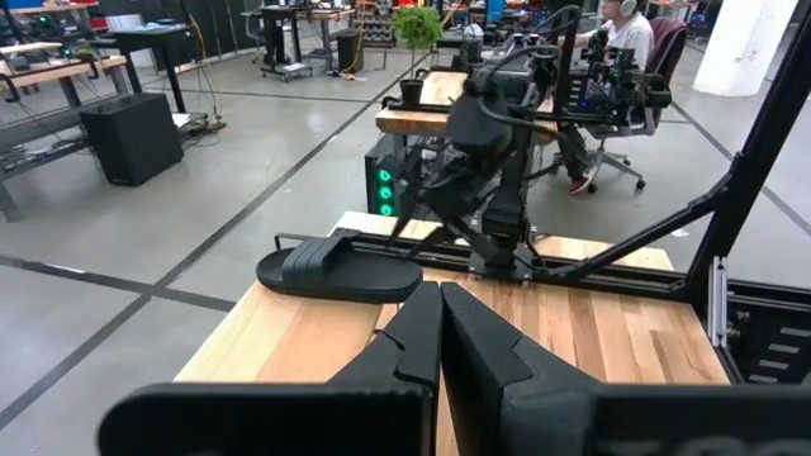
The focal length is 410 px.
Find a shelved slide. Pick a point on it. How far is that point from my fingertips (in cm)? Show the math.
Where the fingertips would meet: at (446, 303), depth: about 11.0 cm
Shelved slide: at (337, 269), depth: about 58.6 cm
Ahead = object depth - fingertip depth = 58.6 - 11.0 = 47.6 cm
Right of the fingertips: about -11.1 cm
Down from the fingertips: about 3.4 cm
Total distance = sqrt(ahead^2 + right^2 + down^2) = sqrt(47.6^2 + (-11.1)^2 + 3.4^2) = 49.0 cm
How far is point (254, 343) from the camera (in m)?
0.524
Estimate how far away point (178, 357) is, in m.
1.777
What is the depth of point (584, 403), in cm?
3.9
